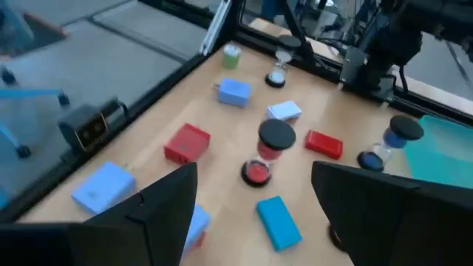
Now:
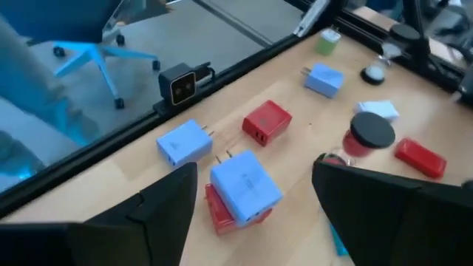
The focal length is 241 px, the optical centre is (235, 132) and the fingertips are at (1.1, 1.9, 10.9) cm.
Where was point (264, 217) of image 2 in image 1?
[202, 241]
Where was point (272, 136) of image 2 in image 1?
[195, 158]
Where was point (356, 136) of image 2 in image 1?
[266, 143]
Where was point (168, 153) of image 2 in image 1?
[87, 205]
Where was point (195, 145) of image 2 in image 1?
[116, 187]
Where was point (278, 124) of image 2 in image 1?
[198, 145]
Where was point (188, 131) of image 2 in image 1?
[106, 175]
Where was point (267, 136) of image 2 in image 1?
[191, 159]
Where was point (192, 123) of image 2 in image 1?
[109, 165]
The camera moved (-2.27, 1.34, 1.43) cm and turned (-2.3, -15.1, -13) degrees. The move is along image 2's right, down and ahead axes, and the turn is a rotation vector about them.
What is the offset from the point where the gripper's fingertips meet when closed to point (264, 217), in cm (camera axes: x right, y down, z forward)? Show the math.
Match in image 1: (202, 241)
Lens distortion: small
With the camera's turn undone = (202, 241) rotated by (2.3, 15.1, 13) degrees = (243, 225)
Parallax in x = 243 − 264 = -21 px
Pixels from centre = 243 − 235 = 8 px
Depth = (focal length × move right − pixels from centre × move ahead) ÷ parallax = (241 × (-2.27) − 8 × 1.43) ÷ (-21) = (-547.07 − 11.44) ÷ (-21) = -558.51 ÷ (-21) = 26.6 cm
Right of the camera = (x − centre x) × depth ÷ focal length = (264 − 235) × 26.6 ÷ 241 = 3.2 cm
Down from the camera = (y − centre y) × depth ÷ focal length = (217 − 132) × 26.6 ÷ 241 = 9.4 cm
Offset = (right, down, depth) − fingertips = (3.2, 9.4, 26.6) − (1.1, 1.9, 10.9) = (2.1, 7.5, 15.7) cm
If I closed now, would that point be between the fingertips? no
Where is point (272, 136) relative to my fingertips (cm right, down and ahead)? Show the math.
Match in image 1: (195, 158)
Lens distortion: small
With the camera's turn undone = (195, 158) rotated by (2.3, 15.1, 13) degrees = (255, 146)
Parallax in x = 255 − 272 = -17 px
Pixels from centre = 255 − 235 = 20 px
Depth = (focal length × move right − pixels from centre × move ahead) ÷ parallax = (241 × (-2.27) − 20 × 1.43) ÷ (-17) = (-547.07 − 28.6) ÷ (-17) = -575.67 ÷ (-17) = 33.9 cm
Right of the camera = (x − centre x) × depth ÷ focal length = (272 − 235) × 33.9 ÷ 241 = 5.2 cm
Down from the camera = (y − centre y) × depth ÷ focal length = (136 − 132) × 33.9 ÷ 241 = 0.6 cm
Offset = (right, down, depth) − fingertips = (5.2, 0.6, 33.9) − (1.1, 1.9, 10.9) = (4.1, -1.3, 23.0) cm
If I closed now, would that point be between the fingertips? no
